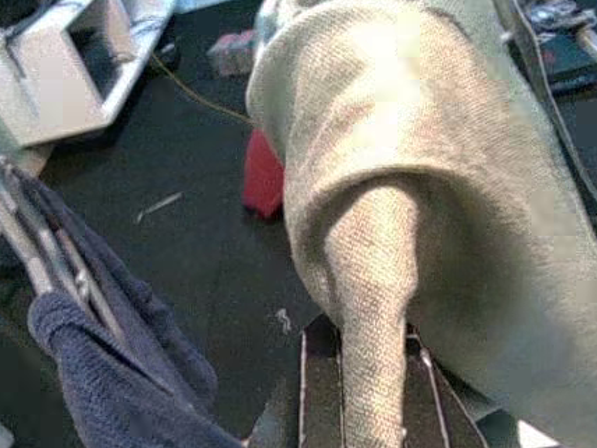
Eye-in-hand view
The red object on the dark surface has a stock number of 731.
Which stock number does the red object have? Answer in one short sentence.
The red object's stock number is 731.
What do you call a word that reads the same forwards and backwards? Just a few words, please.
A palindrome
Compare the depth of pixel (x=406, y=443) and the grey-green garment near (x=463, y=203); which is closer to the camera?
Pixel (x=406, y=443)
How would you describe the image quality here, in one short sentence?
The image is grainy and a bit soft, with a bright patch near the top.
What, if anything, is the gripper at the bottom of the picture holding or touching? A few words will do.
A piece of pale woven fabric
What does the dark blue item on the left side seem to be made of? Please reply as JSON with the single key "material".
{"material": "fabric"}
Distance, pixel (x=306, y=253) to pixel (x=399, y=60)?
About 3.9 centimeters
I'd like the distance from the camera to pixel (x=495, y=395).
About 11.6 centimeters
